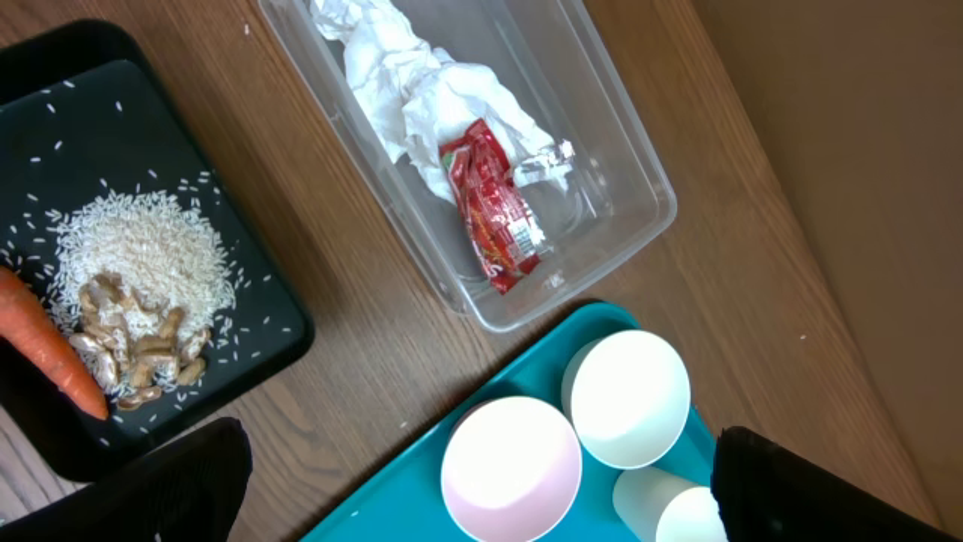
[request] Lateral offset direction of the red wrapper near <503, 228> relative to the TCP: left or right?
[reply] right
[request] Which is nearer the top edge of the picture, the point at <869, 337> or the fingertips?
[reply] The point at <869, 337>
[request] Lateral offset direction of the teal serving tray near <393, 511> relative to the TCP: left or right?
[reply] left
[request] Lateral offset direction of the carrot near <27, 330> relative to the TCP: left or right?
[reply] left
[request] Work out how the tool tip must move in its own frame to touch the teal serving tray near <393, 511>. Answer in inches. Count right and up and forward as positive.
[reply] (-3.0, -11.4, 8.2)
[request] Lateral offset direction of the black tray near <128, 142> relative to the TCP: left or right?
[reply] left
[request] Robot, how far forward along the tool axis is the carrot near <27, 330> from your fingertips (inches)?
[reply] 8.0
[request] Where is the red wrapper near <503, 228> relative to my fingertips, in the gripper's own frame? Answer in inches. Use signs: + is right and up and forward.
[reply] (0.7, -2.9, 12.3)
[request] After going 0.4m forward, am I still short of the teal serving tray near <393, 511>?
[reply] No
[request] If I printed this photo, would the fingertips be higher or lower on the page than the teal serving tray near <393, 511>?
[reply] Higher
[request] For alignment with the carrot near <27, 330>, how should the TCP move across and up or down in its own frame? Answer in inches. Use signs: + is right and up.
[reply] (-12.0, -4.2)
